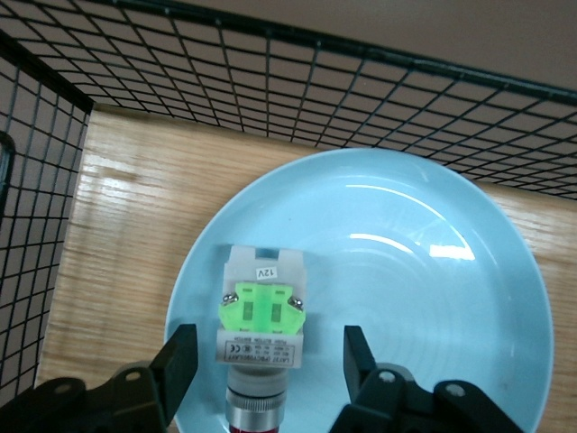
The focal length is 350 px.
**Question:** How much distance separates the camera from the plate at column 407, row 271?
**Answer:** 0.182 meters

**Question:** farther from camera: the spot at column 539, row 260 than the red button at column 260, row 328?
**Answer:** yes

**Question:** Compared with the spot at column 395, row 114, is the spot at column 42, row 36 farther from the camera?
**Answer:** no

